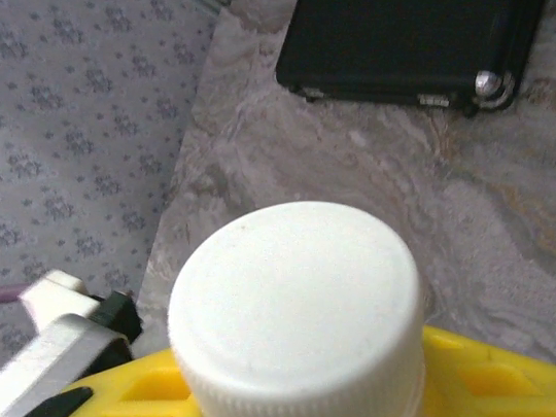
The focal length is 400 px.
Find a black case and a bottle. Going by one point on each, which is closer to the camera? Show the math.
Black case: pixel (400, 24), depth ≈ 40.1 cm
Bottle: pixel (297, 310), depth ≈ 5.5 cm
Comparison: 5.5 < 40.1
Closer to the camera: bottle
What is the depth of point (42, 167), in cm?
66.2
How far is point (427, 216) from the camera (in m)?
0.406
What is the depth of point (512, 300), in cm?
33.7
